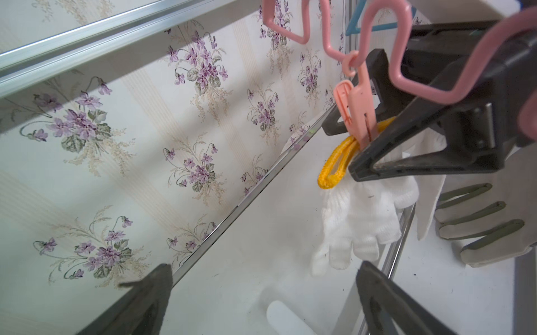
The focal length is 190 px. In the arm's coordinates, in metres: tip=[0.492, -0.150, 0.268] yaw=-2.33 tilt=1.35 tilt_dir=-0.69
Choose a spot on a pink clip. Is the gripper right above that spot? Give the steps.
Pink clip: at (358, 113)
Where the gripper would land: below the image
Gap right in the image ~ 0.073 m
Gap up in the image ~ 0.077 m
Image right, in the arm's axes = (cos(yaw), sin(yaw)) = (cos(-2.33), sin(-2.33)) = (-0.688, -0.725)
Image up, in the arm's axes = (-sin(yaw), cos(yaw)) = (0.725, -0.688)
Move = gap right * image right + gap up * image up = 0.073 * (-0.688, -0.725) + 0.077 * (0.725, -0.688) = (0.006, -0.106) m
New position = tip + move = (0.492, -0.150) + (0.006, -0.106) = (0.498, -0.256) m
Distance to move = sqrt(0.006**2 + (-0.106)**2) = 0.106 m
Lined up (within 0.02 m)? 0.106 >= 0.02, so no
